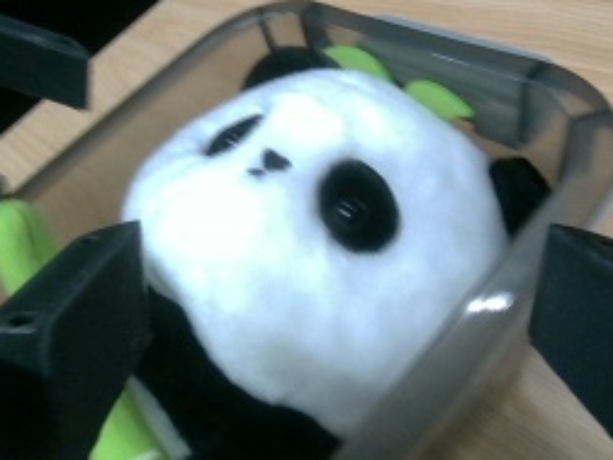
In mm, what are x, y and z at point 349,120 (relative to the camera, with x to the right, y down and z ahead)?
(12, -31, 153)

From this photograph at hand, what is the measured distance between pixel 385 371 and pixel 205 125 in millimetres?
108

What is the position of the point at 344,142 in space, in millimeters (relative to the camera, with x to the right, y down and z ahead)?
(10, -25, 150)

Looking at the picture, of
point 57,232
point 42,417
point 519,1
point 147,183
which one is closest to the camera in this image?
point 42,417

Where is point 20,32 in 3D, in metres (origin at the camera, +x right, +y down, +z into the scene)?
(-0.097, -0.067, 0.175)

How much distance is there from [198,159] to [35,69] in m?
0.07

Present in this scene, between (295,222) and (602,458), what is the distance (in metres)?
0.15

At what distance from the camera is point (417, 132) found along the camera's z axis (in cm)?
15.3

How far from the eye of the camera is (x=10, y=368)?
0.06 meters

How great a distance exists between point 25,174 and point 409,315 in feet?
1.33

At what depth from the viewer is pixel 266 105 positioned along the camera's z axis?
0.568 feet

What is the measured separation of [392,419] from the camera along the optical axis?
0.351 feet

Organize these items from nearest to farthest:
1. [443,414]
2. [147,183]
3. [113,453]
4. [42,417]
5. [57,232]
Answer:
[42,417]
[443,414]
[113,453]
[147,183]
[57,232]

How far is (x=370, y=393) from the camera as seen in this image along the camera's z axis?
0.14 meters

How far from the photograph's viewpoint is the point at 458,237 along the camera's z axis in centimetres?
14.6

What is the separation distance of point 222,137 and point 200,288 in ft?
0.19

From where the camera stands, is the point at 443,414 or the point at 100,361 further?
the point at 443,414

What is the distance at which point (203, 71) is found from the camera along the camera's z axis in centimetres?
21.3

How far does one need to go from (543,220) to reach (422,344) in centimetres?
4.4

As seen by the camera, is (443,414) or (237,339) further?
(237,339)

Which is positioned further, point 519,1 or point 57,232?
point 519,1

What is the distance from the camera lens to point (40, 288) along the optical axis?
72 millimetres

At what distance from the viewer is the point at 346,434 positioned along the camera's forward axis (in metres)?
0.14
